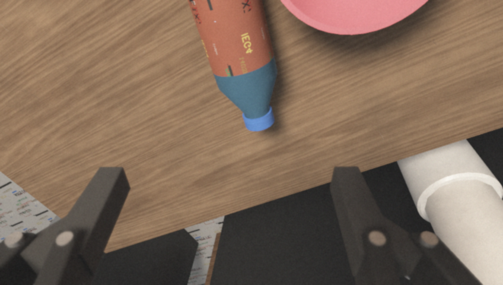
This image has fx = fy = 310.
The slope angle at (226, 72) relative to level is 21°.
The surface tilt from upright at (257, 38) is 42°.
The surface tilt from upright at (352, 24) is 18°.
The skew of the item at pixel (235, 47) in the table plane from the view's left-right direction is 75°.
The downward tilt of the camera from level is 53°.
